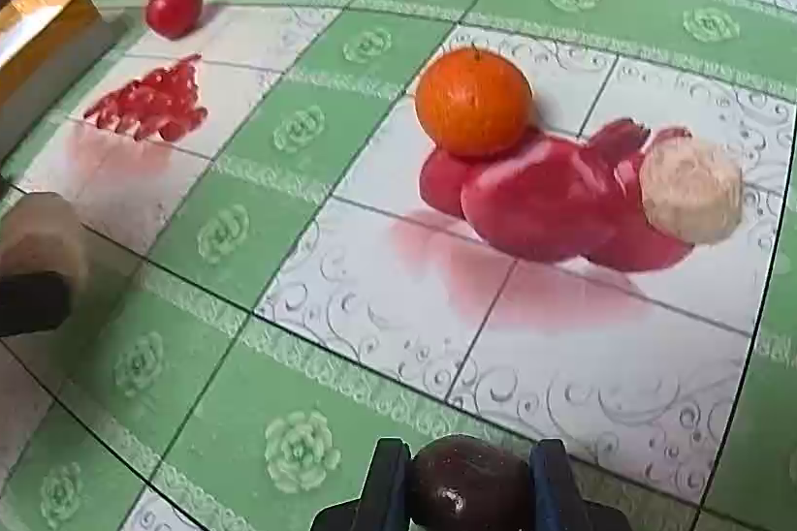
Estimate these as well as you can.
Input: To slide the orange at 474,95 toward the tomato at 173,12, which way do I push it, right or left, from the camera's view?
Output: left
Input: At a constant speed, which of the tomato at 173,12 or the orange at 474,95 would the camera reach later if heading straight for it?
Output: the tomato
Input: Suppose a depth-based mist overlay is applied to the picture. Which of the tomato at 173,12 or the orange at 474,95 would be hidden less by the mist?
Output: the orange
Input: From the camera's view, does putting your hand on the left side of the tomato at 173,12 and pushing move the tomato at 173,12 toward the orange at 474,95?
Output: yes
